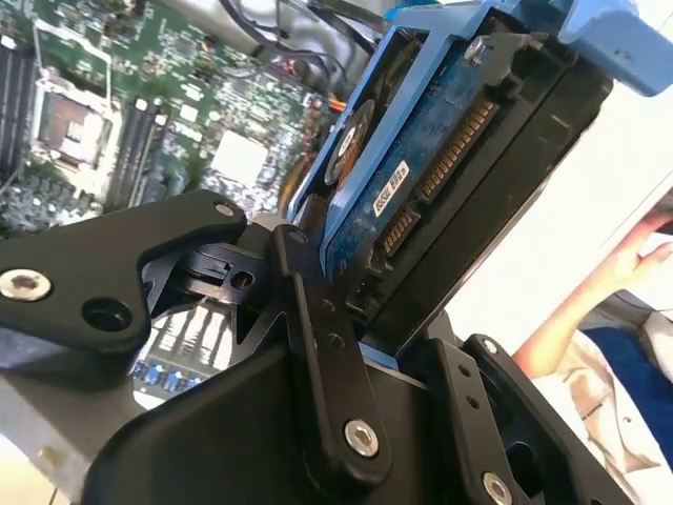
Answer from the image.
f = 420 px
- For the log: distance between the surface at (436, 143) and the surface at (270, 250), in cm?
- It comes to 4.8 centimetres.
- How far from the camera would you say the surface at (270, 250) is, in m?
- Somewhere near 0.105 metres.
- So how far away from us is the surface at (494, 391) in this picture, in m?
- Looks like 0.105 metres.
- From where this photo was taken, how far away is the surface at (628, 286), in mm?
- The camera is 612 millimetres from the surface at (628, 286).
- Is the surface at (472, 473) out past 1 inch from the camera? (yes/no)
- Yes.
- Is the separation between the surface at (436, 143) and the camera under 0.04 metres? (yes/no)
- No.
